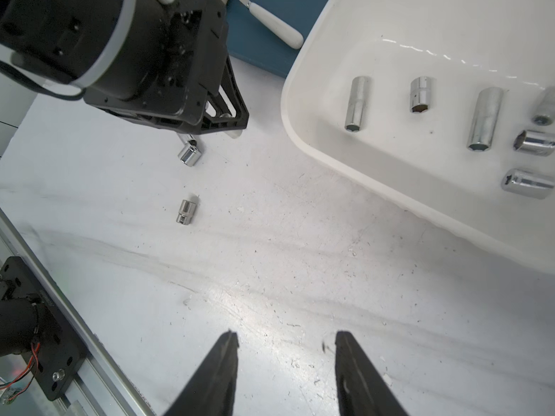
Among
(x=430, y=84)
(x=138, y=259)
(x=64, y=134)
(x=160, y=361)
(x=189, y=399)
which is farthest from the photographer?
(x=64, y=134)

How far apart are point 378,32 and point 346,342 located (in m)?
0.276

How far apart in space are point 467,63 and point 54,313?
0.542 m

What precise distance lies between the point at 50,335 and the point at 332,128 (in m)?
0.419

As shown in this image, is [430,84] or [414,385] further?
[430,84]

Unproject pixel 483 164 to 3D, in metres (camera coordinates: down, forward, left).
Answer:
(-0.036, 0.200, -0.180)

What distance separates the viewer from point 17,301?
312 millimetres

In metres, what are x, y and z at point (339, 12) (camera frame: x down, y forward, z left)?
(-0.160, 0.207, -0.055)

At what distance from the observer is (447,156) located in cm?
21.0

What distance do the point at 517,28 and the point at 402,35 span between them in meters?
0.088

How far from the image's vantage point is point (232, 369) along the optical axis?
0.287 feet

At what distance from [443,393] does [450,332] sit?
0.148 feet

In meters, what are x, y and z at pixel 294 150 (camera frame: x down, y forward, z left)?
(-0.059, 0.261, -0.019)

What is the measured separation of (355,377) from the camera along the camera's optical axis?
0.229 ft

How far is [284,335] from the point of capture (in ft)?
0.768

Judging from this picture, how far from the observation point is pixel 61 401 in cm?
30.4

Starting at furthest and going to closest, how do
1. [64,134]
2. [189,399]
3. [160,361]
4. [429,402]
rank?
[64,134] > [160,361] > [429,402] > [189,399]

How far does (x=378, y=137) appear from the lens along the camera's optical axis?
9.19 inches

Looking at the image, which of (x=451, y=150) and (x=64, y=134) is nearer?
(x=451, y=150)

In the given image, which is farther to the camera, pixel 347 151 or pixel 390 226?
pixel 347 151

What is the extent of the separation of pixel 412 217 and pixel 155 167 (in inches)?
12.12

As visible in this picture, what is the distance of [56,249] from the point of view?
35.2 cm

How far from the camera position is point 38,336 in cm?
31.6
